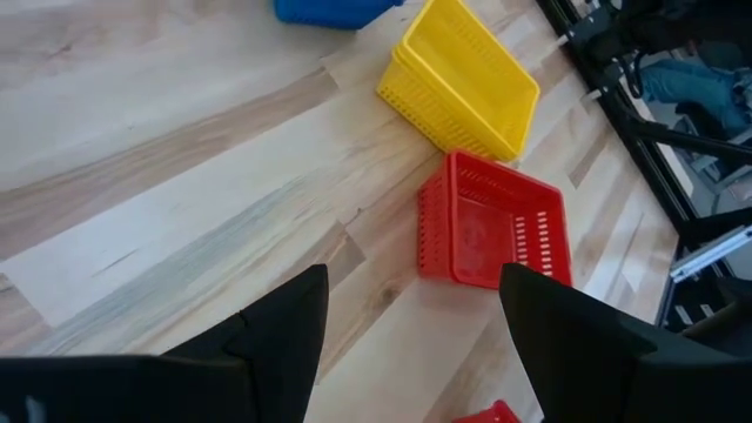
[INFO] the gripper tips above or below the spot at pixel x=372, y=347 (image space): above
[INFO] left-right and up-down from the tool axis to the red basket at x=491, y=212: right by 11 cm, down by 8 cm
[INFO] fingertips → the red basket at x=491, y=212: 32 cm
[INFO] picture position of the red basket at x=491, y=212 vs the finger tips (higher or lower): higher
